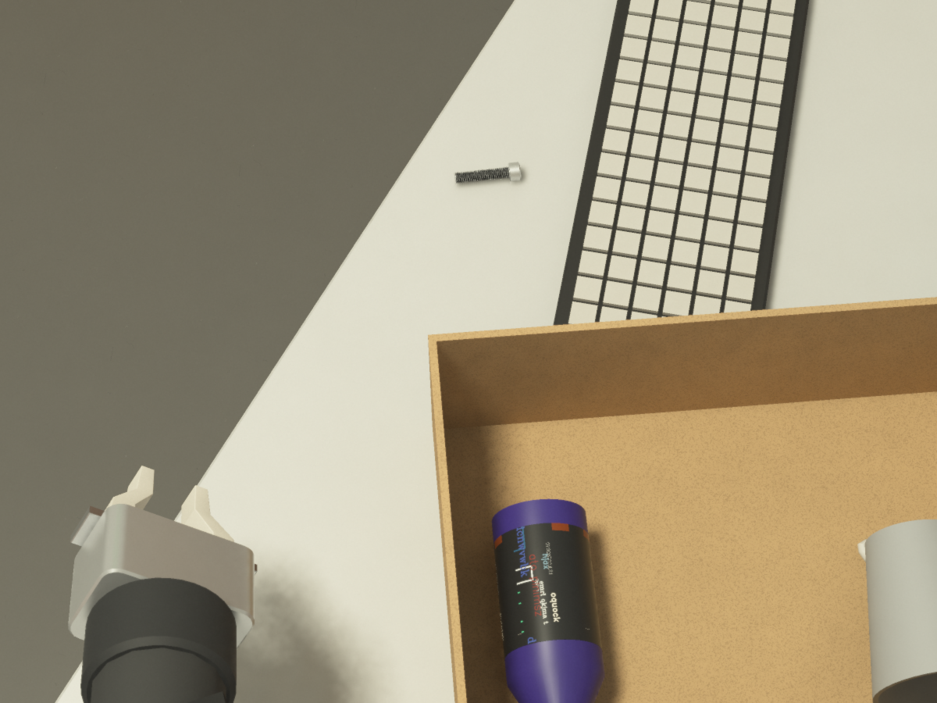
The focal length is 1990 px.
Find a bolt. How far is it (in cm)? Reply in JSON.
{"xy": [490, 173], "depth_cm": 131.1}
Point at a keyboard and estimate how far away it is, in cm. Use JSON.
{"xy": [685, 161], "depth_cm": 130.9}
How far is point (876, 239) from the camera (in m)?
1.297
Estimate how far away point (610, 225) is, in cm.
128.4
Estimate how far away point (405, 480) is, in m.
1.220
